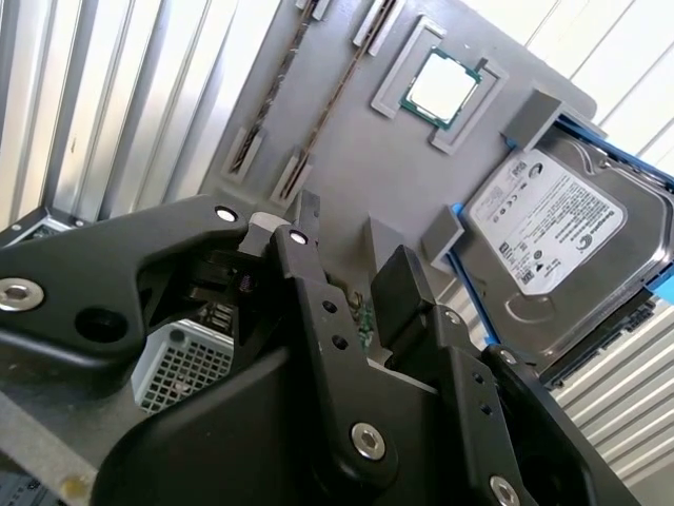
how far away is the spot at column 209, row 299 from the camera in this shot
Roughly is fine. Answer in a sentence. In camera coordinates, the spot at column 209, row 299 has a depth of 4 inches.
how far away is the spot at column 580, row 110 from the camera in this shot
Roughly is fine. Answer in a sentence. In camera coordinates, the spot at column 580, row 110 has a depth of 11 inches.
how far away is the spot at column 237, row 38 from the camera in this shot
Roughly is fine. Answer in a sentence. In camera coordinates, the spot at column 237, row 38 has a depth of 10 inches.
how far away is the spot at column 361, row 469 from the camera in this shot
Roughly is fine. Answer in a sentence. In camera coordinates, the spot at column 361, row 469 has a depth of 2 inches.
how far away is the spot at column 189, row 129 from the camera in this shot
Roughly is fine. Answer in a sentence. In camera coordinates, the spot at column 189, row 129 has a depth of 11 inches.
how far away is the spot at column 282, row 160 from the camera in this shot
Roughly is fine. Answer in a sentence. In camera coordinates, the spot at column 282, row 160 has a depth of 11 inches.
Distance between the spot at column 237, row 38 and the spot at column 640, row 471 please
Roughly is fine. Reply in plain English. Straight-line distance, the spot at column 237, row 38 to the spot at column 640, row 471: 24 inches.
Next, the distance between the spot at column 209, row 299 and the spot at column 282, row 160. Roughly is fine. Answer in a sentence. Going straight from the spot at column 209, row 299 to the spot at column 282, row 160 covers 8 inches.
